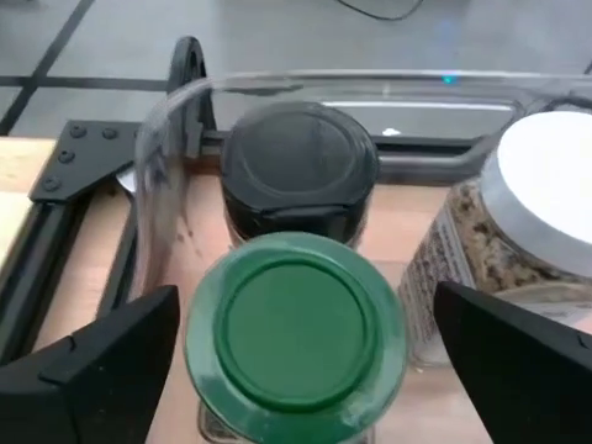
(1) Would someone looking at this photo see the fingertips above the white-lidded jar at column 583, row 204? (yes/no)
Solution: No.
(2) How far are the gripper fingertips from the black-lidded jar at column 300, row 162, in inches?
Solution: roughly 1.4 in
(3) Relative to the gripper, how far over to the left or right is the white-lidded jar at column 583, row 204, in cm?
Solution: Close to 6.6 cm to the right.
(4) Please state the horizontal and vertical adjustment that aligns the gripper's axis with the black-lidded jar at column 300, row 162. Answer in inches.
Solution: Go 0.1 in to the left and 1.4 in up.
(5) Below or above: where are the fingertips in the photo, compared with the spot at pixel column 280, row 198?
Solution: The fingertips appear below the spot at pixel column 280, row 198 in the photo.
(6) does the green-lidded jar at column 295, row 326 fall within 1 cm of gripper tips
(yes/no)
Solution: no
